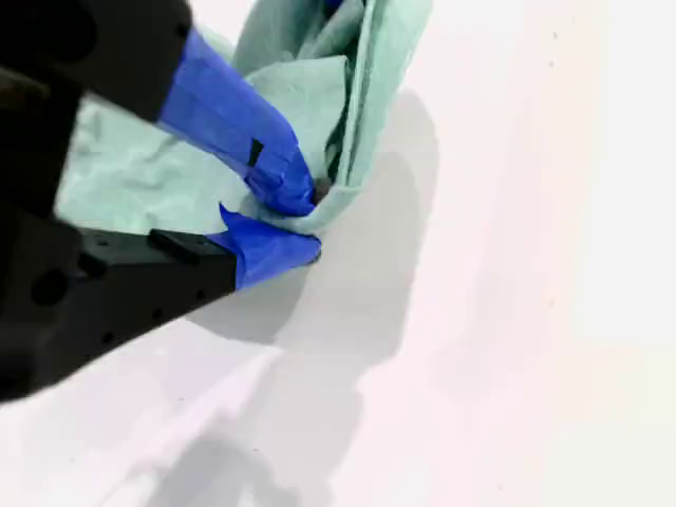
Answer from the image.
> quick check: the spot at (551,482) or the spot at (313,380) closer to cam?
The spot at (551,482).
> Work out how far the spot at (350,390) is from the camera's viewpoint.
175mm.
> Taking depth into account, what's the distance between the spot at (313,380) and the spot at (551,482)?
89mm.
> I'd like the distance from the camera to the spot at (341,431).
171mm.
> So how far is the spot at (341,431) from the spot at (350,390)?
16mm.
